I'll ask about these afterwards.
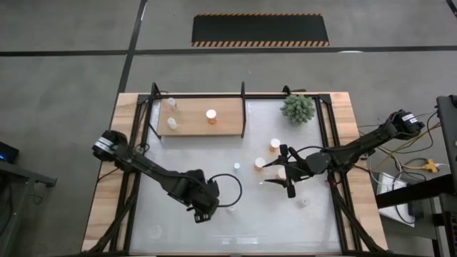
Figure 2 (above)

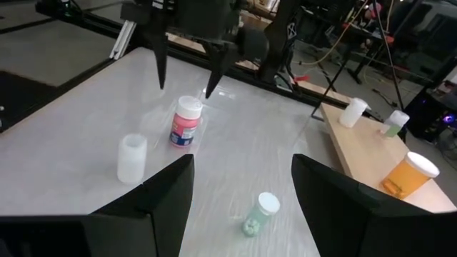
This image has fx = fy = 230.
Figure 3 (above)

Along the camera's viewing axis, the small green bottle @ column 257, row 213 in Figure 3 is 268 mm out.
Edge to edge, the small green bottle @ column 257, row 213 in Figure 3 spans 23 mm.
